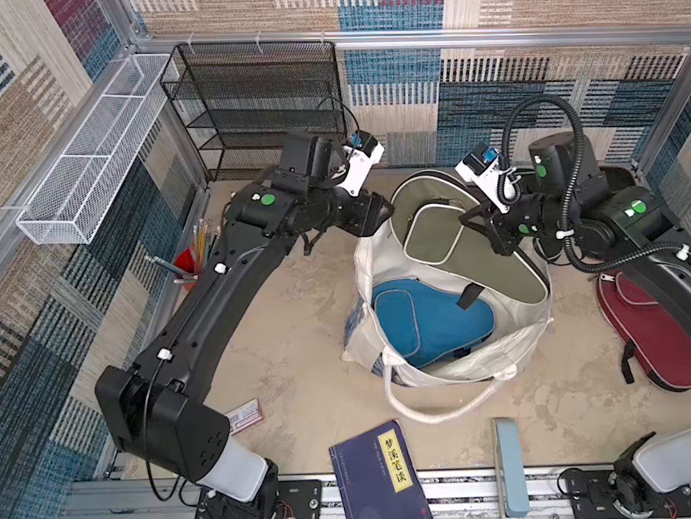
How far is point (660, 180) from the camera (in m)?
1.197
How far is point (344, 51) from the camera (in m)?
1.003
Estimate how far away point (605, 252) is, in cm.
48.5
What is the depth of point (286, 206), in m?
0.521
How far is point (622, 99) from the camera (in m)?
1.119
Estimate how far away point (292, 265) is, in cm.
104.9
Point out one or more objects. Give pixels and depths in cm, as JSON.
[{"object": "black wire mesh shelf", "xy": [229, 89], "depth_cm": 107.5}]
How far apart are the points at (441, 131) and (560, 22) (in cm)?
37.1
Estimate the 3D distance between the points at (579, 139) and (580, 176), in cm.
4.1
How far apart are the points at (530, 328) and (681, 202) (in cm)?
65.9
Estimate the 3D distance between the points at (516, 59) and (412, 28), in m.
0.246
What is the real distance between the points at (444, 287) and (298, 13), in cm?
63.4
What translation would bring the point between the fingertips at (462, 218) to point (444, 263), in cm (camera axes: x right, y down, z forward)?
-2.2, 7.6, 6.7
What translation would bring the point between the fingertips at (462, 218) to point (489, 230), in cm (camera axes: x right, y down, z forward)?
2.2, 1.4, -10.3
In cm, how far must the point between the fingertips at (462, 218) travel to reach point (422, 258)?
11.0
